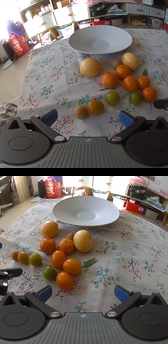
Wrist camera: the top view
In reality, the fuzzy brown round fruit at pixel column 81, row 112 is 1.0 inches wide.
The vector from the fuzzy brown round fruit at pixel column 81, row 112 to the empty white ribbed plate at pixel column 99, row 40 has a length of 10.9 inches.
